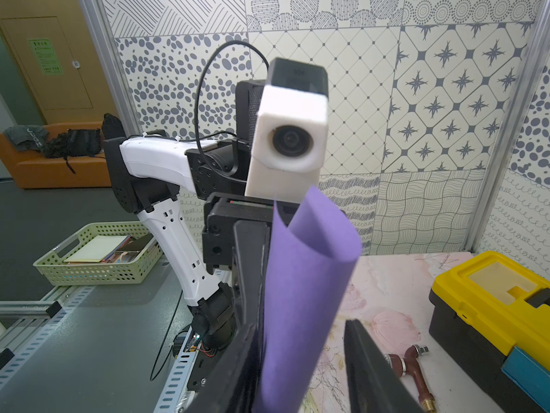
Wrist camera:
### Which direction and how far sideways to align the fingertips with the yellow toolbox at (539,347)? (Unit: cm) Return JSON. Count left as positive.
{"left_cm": -34.8}

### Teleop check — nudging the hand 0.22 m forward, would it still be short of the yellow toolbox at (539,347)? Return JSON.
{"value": false}

